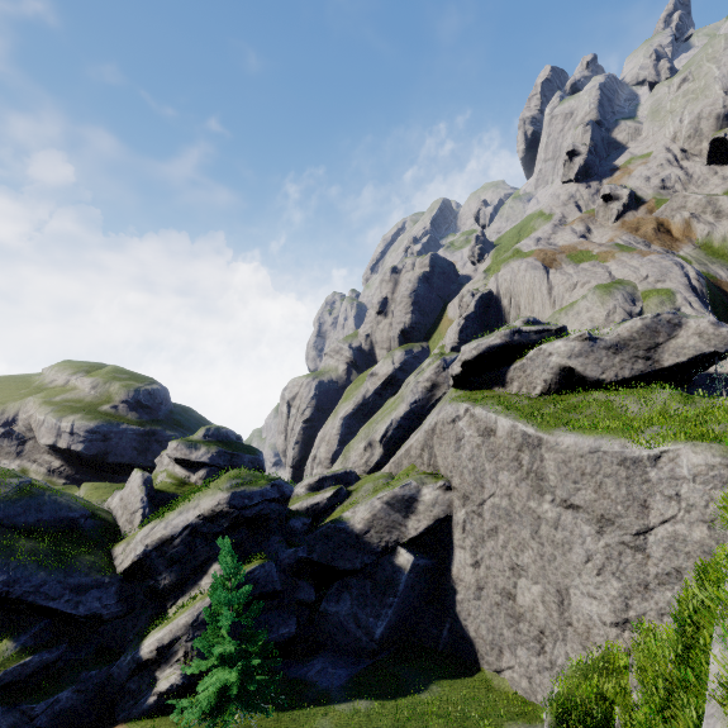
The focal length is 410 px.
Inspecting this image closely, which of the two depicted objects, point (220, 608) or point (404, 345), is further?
point (404, 345)

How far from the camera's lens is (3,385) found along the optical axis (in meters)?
62.0

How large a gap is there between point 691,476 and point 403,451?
922 inches

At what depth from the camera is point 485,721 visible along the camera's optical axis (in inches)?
885

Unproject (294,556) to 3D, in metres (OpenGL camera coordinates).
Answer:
(-4.75, -13.31, -28.49)

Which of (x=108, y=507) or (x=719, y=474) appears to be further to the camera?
(x=108, y=507)

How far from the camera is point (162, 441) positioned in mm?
54277

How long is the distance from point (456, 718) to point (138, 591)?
21665 millimetres

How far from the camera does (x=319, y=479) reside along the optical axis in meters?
37.5

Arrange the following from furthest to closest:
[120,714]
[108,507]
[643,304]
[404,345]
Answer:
[404,345]
[643,304]
[108,507]
[120,714]

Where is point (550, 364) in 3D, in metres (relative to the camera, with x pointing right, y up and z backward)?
(13.30, 0.00, -28.41)

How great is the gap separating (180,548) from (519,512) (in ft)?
71.8

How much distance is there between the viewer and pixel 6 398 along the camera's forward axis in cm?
5681

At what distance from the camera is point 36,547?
27047 mm

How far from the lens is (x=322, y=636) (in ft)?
105

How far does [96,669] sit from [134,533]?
7.91 m

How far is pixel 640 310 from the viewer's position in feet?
131

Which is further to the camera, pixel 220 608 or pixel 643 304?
pixel 643 304

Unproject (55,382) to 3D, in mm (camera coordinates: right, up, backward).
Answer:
(-44988, -2747, -60762)

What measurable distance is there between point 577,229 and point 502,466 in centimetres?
5308

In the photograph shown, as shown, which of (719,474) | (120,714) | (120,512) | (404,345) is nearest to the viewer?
(719,474)

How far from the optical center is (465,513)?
29.4 metres

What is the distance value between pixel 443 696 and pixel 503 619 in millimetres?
5746
